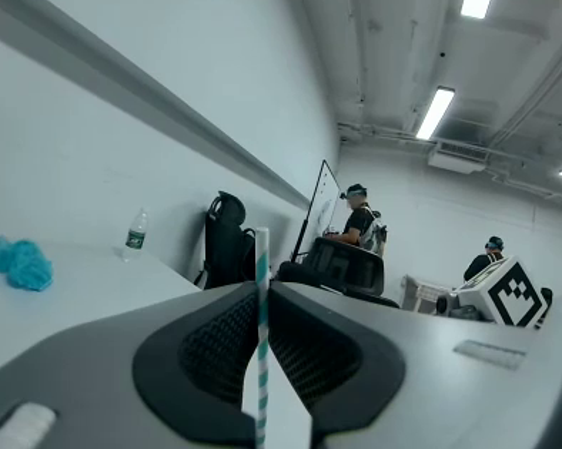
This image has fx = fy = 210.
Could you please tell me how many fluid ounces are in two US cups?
There are 16 US fluid ounces in two US cups.

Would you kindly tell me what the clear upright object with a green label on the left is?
It is a clear plastic bottle with a green label.

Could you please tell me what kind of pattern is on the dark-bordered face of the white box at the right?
A blocky black-and-white marker pattern

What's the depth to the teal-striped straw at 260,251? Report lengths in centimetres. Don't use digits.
Eleven centimetres

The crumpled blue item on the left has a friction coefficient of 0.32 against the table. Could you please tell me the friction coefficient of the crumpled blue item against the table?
0.32

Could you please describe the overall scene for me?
A dark gripper reaches over a pale tabletop in a white-walled room with bright ceiling lights. Two people wearing headgear are in the background, near a whiteboard and office chairs. A bottle and a crumpled blue item rest on the left side.

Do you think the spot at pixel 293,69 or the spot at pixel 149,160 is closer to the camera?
The spot at pixel 149,160

